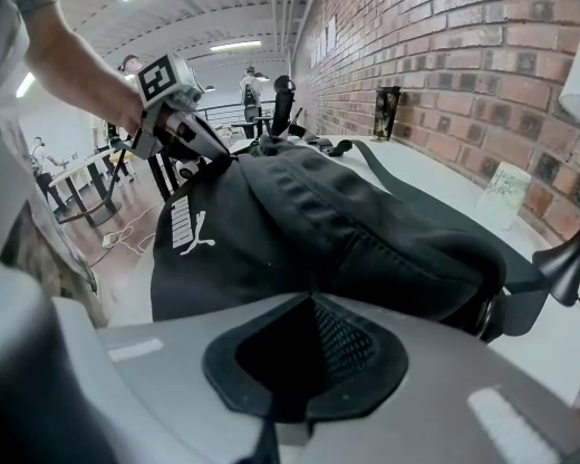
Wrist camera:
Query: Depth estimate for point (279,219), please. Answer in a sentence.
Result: I'd estimate 12.0 cm.
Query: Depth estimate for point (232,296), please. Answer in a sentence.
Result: I'd estimate 11.3 cm.
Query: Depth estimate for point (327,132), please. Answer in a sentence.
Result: I'd estimate 144.3 cm.
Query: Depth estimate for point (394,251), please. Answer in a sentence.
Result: I'd estimate 8.0 cm.
